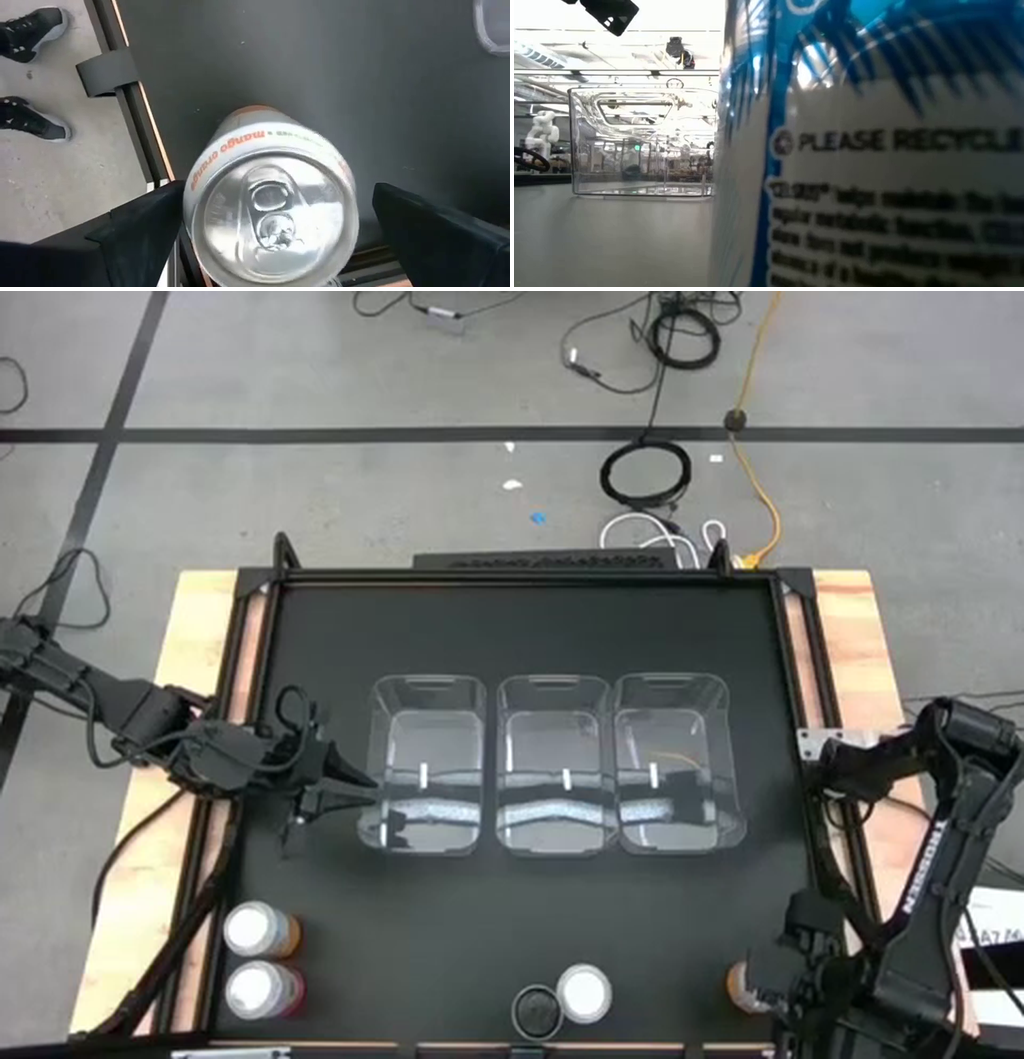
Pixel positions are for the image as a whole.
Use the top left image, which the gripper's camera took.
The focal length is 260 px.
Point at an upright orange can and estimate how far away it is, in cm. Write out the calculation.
Position in the image: (269, 209)
Opposite edges: (184, 196), (354, 196)
Apparent span = 354 - 184 = 170 px
Real span: about 5.8 cm
Depth = focal length * real span / apparent span = 260 * 5.8 / 170 = 8.9 cm
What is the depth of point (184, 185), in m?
0.10
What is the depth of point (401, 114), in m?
0.21
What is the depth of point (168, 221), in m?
0.09
